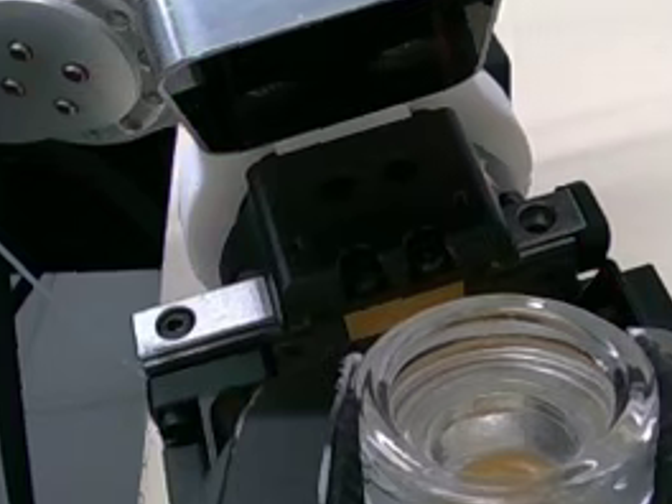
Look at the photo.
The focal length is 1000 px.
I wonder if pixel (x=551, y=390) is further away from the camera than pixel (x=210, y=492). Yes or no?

yes

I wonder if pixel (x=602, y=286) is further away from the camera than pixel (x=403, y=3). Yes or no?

yes

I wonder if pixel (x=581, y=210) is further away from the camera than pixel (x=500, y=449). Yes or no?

yes

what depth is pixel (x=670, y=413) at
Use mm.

83 millimetres

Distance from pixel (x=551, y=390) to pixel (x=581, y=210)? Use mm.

58 millimetres

